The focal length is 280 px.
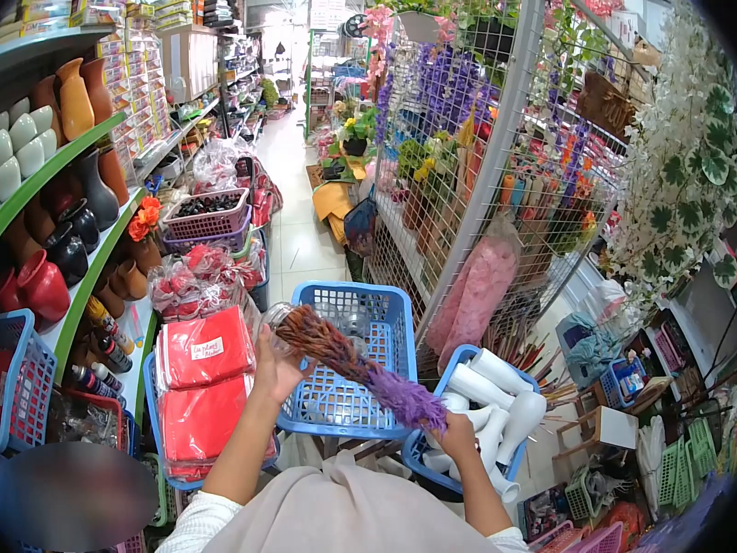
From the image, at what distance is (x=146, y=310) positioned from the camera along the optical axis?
89.2 centimetres

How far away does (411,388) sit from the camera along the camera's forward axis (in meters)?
0.462

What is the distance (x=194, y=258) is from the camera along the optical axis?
99.3 centimetres

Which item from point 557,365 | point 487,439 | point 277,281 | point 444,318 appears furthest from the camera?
point 277,281

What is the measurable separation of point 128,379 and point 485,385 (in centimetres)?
117.4

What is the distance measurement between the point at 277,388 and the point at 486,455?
508 mm

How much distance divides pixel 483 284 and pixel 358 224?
3.295ft

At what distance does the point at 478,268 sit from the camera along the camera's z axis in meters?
0.703

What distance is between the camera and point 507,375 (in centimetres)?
69.9

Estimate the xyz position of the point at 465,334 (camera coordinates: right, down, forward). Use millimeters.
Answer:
(297, 177, 817)

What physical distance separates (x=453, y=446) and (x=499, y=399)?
1.042ft

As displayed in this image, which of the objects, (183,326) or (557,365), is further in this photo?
(557,365)

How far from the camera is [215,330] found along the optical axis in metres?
0.663

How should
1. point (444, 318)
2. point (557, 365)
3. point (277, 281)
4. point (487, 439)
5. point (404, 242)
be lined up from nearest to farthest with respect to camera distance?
point (487, 439), point (444, 318), point (404, 242), point (557, 365), point (277, 281)

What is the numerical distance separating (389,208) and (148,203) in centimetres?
110.3

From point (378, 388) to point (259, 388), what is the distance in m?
0.192

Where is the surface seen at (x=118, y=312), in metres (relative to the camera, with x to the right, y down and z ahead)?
(-1.057, 0.157, 0.838)

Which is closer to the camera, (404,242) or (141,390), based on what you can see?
(141,390)

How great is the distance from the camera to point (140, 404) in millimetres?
642

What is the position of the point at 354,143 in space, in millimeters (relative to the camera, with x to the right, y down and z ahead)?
(-91, -933, 1835)

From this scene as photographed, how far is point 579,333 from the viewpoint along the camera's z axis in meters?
1.639

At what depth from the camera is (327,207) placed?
2190 mm

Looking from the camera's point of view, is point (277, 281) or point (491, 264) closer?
point (491, 264)
